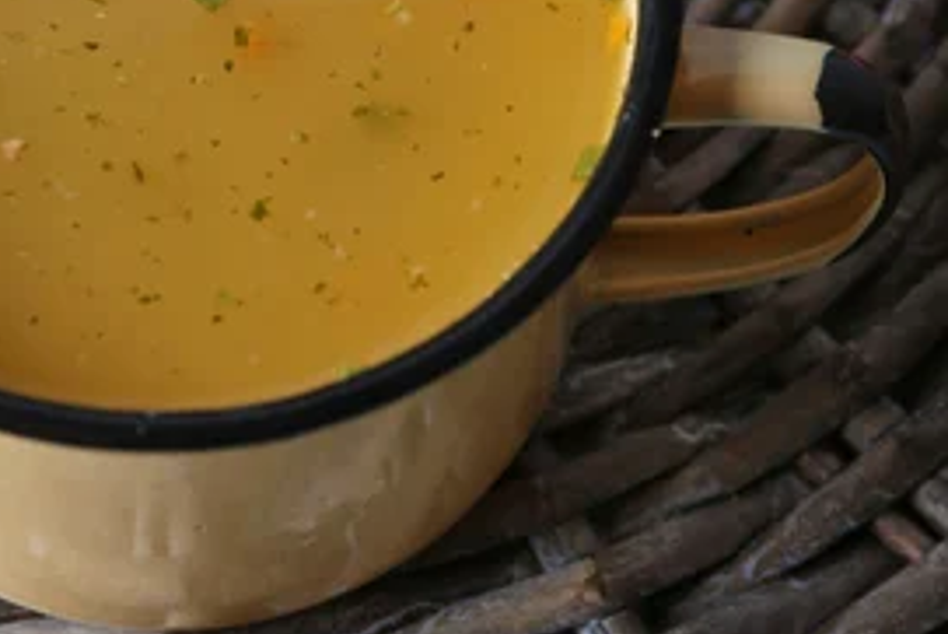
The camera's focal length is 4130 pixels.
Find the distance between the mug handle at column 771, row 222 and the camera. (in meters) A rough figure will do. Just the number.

0.41

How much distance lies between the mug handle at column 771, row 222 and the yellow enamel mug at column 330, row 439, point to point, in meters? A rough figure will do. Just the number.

0.06

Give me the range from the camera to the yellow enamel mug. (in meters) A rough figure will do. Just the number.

0.38

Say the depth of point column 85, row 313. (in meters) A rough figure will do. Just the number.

0.39

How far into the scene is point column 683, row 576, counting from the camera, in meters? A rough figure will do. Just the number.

0.43

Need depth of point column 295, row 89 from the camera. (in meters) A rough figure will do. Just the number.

0.40

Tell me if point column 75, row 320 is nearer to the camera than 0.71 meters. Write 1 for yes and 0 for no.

1

